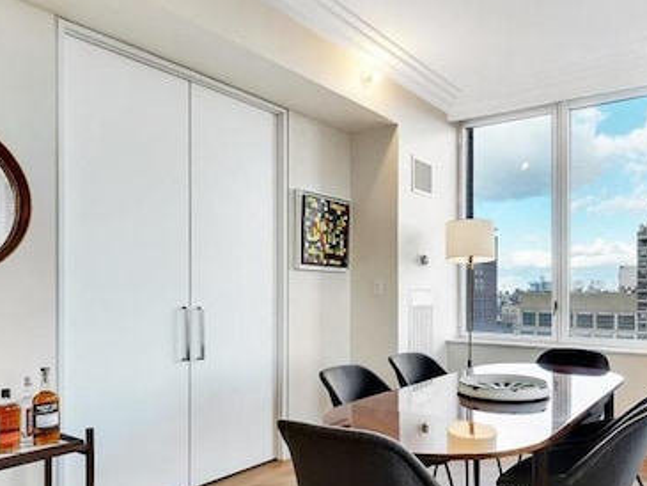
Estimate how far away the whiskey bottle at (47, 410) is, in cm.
223.8
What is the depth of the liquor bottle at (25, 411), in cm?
226.4
